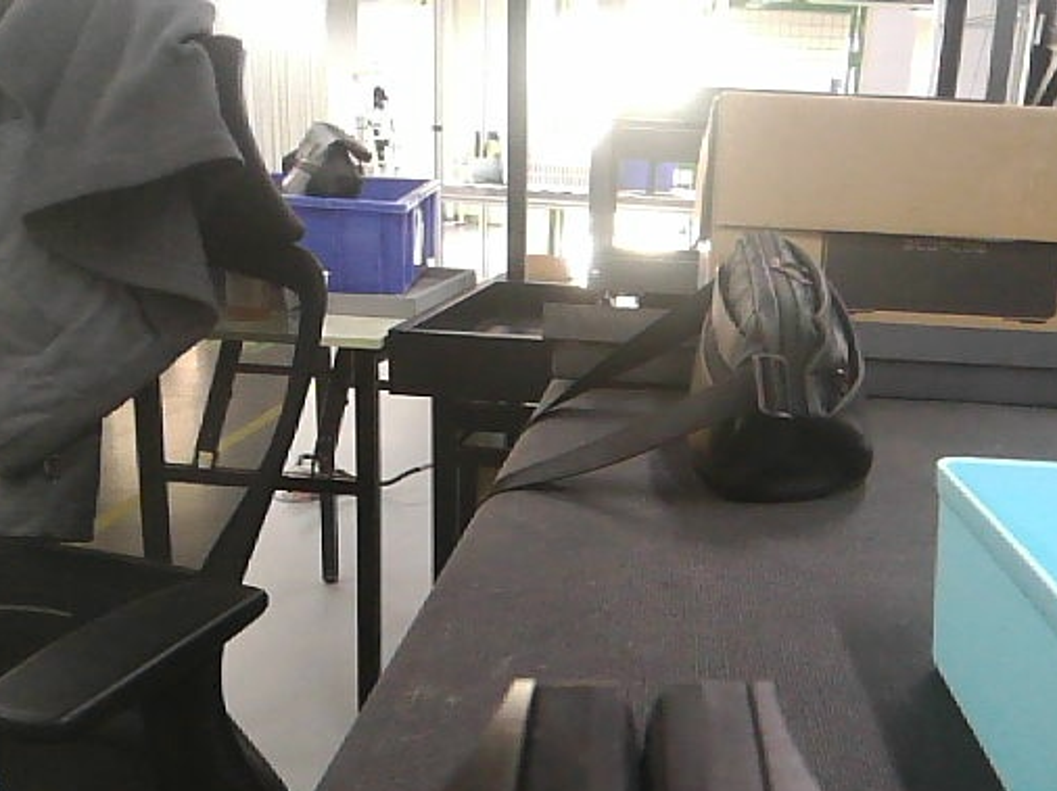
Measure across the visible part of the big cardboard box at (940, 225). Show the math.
Physical size ≈ 20.4 cm
Edge pixels: (934, 324), (948, 103)
Apparent size = √((948 - 934)² + (324 - 103)²) = 221 px
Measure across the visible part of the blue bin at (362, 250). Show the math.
Physical size ≈ 15.5 cm
Edge pixels: (362, 193), (362, 291)
Apparent size = 291 - 193 = 98 px
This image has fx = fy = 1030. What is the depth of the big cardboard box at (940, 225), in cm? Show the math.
Distance = focal length · physical size / apparent size = 1030 · 20.4 / 221 = 95.1 cm
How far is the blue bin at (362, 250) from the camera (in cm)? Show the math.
Distance = focal length · physical size / apparent size = 1030 · 15.5 / 98 = 162.9 cm
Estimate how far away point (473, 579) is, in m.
0.581
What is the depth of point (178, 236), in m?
0.993
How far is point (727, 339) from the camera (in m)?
0.750
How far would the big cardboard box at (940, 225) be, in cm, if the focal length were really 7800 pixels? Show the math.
Distance = focal length · physical size / apparent size = 7800 · 20.4 / 221 = 720.0 cm
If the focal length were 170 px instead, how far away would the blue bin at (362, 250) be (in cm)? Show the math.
Distance = focal length · physical size / apparent size = 170 · 15.5 / 98 = 26.9 cm
